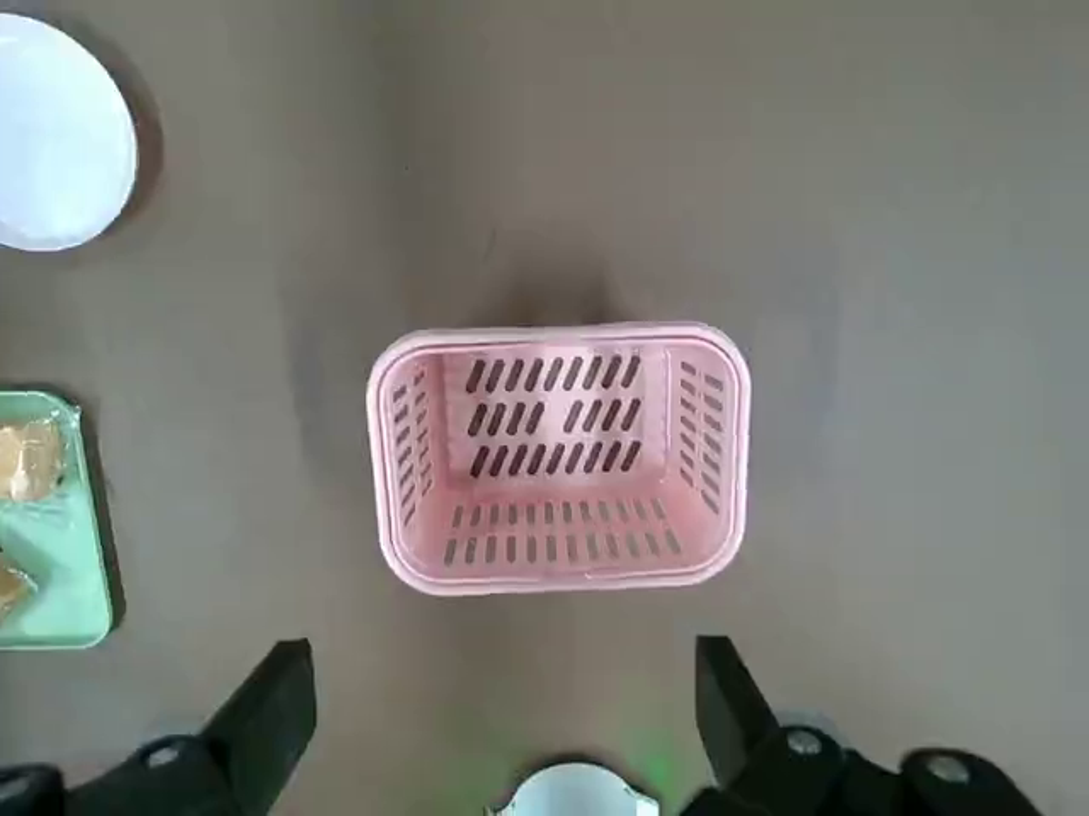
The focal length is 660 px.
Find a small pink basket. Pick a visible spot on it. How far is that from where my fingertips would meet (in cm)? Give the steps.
Where the fingertips would meet: pixel (510, 641), depth: about 15.6 cm
Small pink basket: pixel (550, 458), depth: about 63.6 cm
Ahead = object depth - fingertip depth = 63.6 - 15.6 = 48.0 cm
Right of the fingertips: about 1.2 cm
Down from the fingertips: about -0.9 cm
Straight-line distance = sqrt(ahead^2 + right^2 + down^2) = sqrt(48.0^2 + 1.2^2 + (-0.9)^2) = 48.0 cm
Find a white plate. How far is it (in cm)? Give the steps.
Position in the image: (65, 119)
Edges: (68, 38), (68, 247)
Apparent size = 247 - 38 = 209 px
Physical size: about 16.6 cm
Distance = focal length * physical size / apparent size = 660 * 16.6 / 209 = 52.4 cm
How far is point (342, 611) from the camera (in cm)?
67.2
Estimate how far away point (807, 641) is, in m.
0.687
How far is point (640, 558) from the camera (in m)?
0.519
